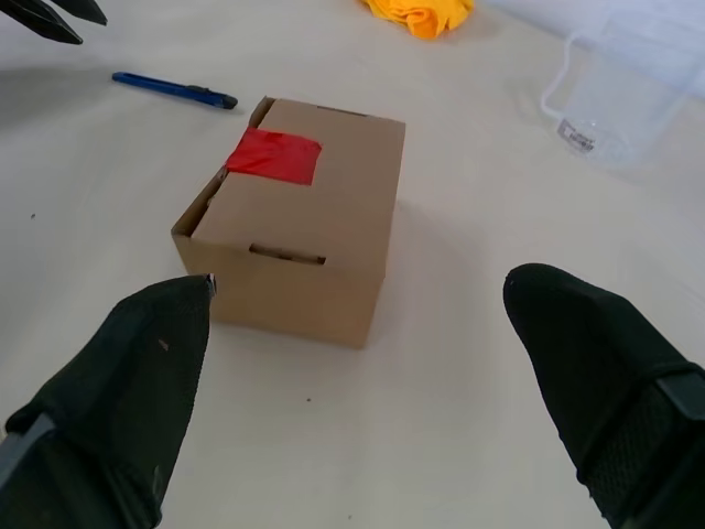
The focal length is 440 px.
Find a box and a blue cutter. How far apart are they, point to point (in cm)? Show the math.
Box: pixel (294, 252), depth: about 18.6 cm
Blue cutter: pixel (194, 93), depth: about 36.9 cm
Difference across the image: about 17.6 cm
Depth difference = 36.9 - 18.6 = 18.3 cm
Total distance = sqrt(difference across the image^2 + depth difference^2) = sqrt(17.6^2 + 18.3^2) = 25.4 cm
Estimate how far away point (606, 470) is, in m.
0.067
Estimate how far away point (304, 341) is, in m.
0.232
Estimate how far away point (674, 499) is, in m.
0.058
